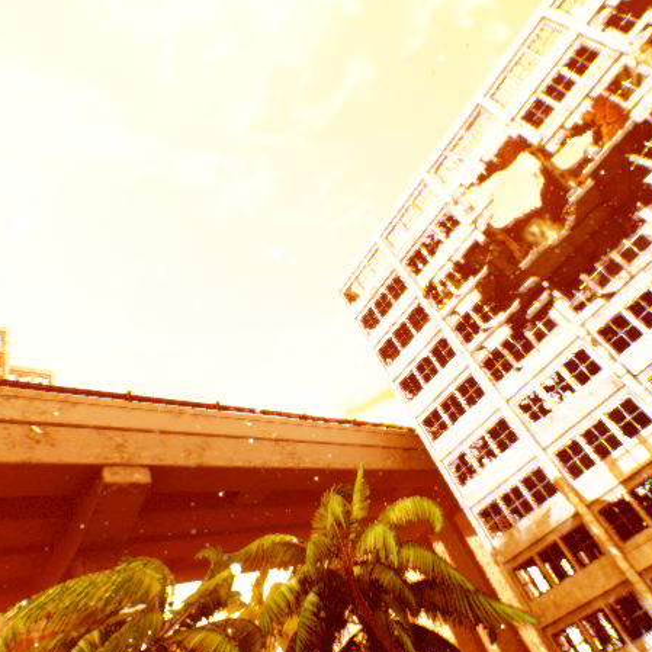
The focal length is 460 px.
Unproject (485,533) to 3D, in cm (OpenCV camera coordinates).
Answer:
(801, 1039, 2144)

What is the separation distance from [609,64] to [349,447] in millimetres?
23077

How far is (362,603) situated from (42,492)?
12.2 meters

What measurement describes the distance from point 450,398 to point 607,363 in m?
9.60

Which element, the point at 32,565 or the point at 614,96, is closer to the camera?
the point at 32,565

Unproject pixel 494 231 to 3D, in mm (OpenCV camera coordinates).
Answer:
(11393, -6115, 31079)

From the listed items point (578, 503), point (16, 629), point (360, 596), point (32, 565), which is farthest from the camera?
point (32, 565)

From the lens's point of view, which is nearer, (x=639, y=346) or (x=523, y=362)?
(x=639, y=346)

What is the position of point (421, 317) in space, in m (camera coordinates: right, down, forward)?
(6.49, -0.41, 30.60)

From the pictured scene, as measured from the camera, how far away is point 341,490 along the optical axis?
16693 mm

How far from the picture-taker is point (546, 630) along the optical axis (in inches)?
716

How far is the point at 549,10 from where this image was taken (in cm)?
2602

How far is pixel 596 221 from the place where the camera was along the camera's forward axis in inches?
994

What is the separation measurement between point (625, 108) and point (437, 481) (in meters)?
23.8

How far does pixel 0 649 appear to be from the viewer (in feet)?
30.5

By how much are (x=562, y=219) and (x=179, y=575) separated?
34912 millimetres

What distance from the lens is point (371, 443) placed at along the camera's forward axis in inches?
1068

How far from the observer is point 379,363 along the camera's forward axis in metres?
29.6

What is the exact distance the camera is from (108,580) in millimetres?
8997

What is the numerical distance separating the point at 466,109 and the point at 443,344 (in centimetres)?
1414

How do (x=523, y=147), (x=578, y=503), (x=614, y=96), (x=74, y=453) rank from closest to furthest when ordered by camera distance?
(x=74, y=453) → (x=578, y=503) → (x=614, y=96) → (x=523, y=147)

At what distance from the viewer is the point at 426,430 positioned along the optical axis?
84.4 ft

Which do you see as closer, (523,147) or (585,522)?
(585,522)
